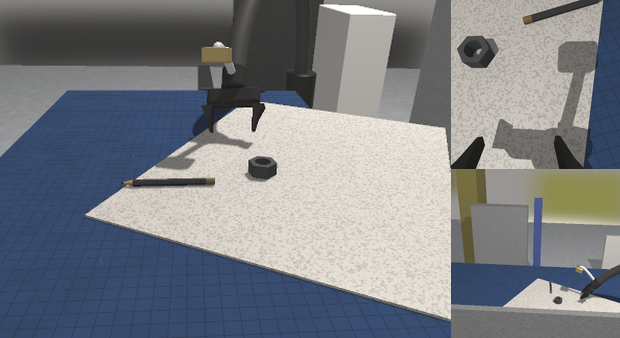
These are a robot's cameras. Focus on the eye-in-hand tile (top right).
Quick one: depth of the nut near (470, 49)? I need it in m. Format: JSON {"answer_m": 0.159}
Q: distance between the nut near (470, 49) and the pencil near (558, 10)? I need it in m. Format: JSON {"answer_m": 0.140}
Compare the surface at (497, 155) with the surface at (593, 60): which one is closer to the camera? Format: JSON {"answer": "surface at (497, 155)"}
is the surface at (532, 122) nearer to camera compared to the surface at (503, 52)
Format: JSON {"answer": true}
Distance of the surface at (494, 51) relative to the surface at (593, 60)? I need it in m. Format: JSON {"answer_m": 0.143}
